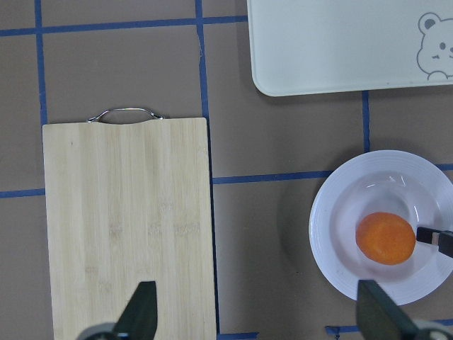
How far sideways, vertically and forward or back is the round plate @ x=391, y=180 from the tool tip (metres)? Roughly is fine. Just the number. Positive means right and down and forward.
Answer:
+0.22, -0.01, +0.32
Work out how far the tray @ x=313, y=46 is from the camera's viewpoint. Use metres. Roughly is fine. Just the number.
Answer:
0.49
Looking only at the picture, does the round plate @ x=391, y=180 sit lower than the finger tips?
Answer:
no
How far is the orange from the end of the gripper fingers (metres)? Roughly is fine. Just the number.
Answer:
0.33
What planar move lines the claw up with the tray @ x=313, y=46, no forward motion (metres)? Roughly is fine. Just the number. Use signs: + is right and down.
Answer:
+0.11, -0.20
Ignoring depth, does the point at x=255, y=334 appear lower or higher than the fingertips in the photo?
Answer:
lower
